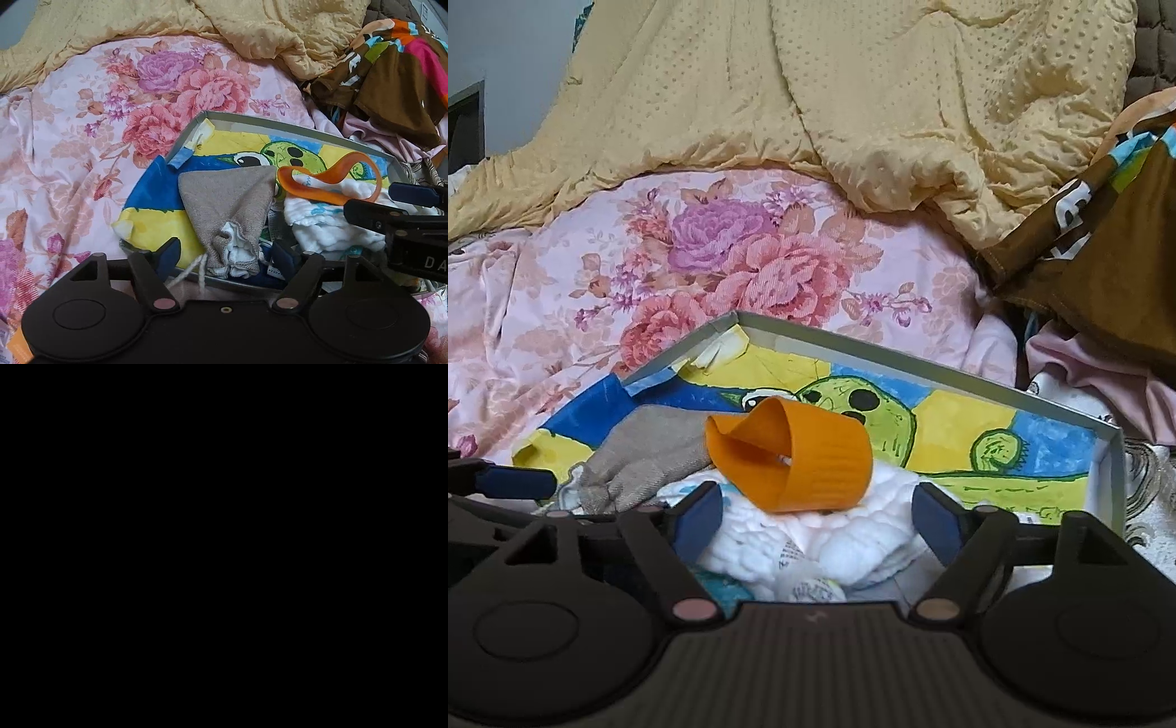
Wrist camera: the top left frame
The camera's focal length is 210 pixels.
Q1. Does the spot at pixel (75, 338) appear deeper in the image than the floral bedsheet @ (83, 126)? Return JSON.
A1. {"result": false}

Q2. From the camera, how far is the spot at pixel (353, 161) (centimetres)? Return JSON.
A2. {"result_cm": 14.6}

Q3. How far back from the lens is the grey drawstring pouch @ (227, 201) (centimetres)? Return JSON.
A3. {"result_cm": 18.8}

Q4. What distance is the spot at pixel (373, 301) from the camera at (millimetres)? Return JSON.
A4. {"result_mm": 51}

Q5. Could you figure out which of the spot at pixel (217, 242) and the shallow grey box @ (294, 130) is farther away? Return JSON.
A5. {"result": "shallow grey box @ (294, 130)"}

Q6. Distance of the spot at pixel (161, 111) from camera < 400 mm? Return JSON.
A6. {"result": true}

